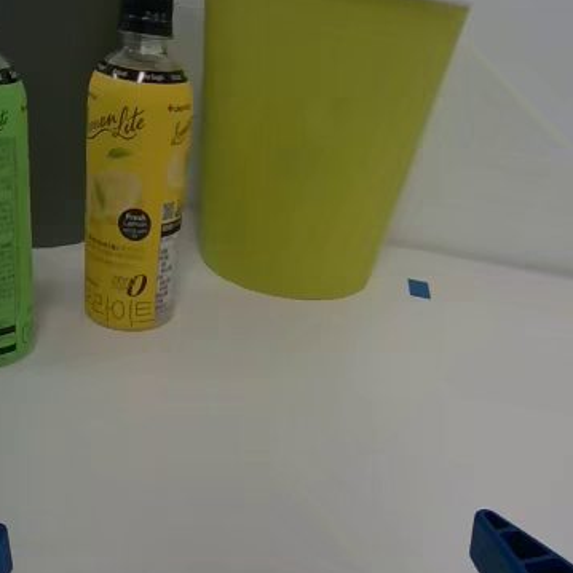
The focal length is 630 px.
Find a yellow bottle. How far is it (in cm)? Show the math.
Pixel: (139, 114)
Opposite edges: (86, 158), (185, 162)
Span in pixels = sqrt((185 - 86)**2 + (162 - 158)**2) = 99 px
Actual span ~ 6.0 cm
Distance = focal length * actual span / span in pixels = 630 * 6.0 / 99 = 38.2 cm
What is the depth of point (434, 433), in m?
0.39
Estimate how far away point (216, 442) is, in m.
0.35
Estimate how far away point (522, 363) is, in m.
0.48
